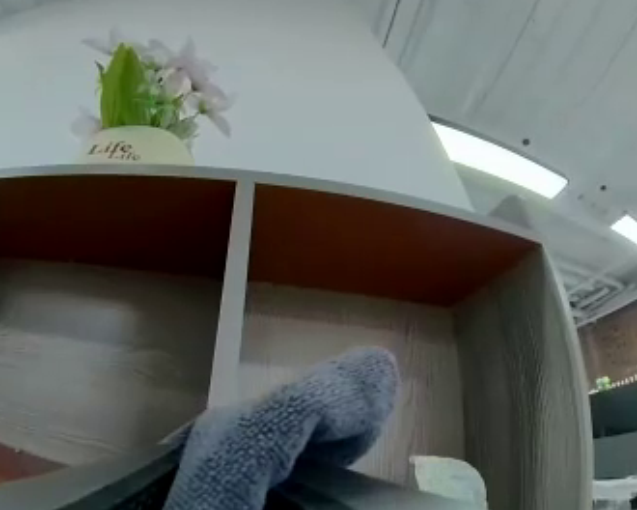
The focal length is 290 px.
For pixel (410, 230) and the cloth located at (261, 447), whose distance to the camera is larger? Pixel (410, 230).
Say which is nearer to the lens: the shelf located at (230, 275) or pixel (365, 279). The shelf located at (230, 275).
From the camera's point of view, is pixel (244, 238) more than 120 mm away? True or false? True.
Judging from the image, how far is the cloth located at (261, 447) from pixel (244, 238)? 11.9 cm.
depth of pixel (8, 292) 19.8 cm.
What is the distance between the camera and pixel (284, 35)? 71.4 cm.
